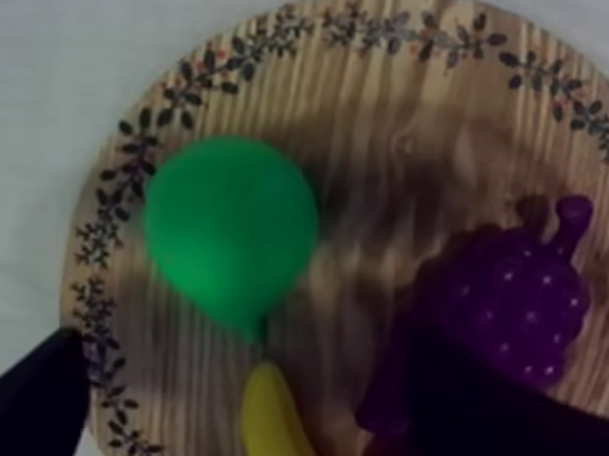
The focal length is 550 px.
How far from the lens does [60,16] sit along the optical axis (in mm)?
260

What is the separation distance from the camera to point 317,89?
0.821 feet

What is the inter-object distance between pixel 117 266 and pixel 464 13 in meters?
0.211

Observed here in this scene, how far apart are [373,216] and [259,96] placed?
7.8cm

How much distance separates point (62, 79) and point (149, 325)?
13.9 centimetres

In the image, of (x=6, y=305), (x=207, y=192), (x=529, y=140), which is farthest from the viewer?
(x=6, y=305)

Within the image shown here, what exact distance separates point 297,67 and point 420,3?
0.221 feet

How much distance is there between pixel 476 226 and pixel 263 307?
4.27 inches

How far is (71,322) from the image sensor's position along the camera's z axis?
265 mm

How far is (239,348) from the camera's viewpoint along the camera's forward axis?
0.270 meters

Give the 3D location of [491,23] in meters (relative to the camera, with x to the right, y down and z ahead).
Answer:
(0.091, -0.098, 0.239)

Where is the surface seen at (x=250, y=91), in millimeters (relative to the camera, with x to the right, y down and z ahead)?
(-25, -65, 252)

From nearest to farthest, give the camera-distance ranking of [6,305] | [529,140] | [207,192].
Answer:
[207,192] < [529,140] < [6,305]

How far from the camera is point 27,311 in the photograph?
27.8cm

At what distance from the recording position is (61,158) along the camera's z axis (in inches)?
10.57

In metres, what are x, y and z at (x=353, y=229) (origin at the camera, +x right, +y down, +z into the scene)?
(0.023, 0.001, 0.260)

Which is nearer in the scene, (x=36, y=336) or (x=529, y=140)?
(x=529, y=140)

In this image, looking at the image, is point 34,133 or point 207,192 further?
point 34,133

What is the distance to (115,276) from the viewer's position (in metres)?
0.262

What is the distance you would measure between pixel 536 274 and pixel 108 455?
0.785ft

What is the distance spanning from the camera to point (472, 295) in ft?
0.704

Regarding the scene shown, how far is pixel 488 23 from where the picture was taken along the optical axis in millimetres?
239

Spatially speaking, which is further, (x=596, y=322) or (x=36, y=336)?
(x=36, y=336)
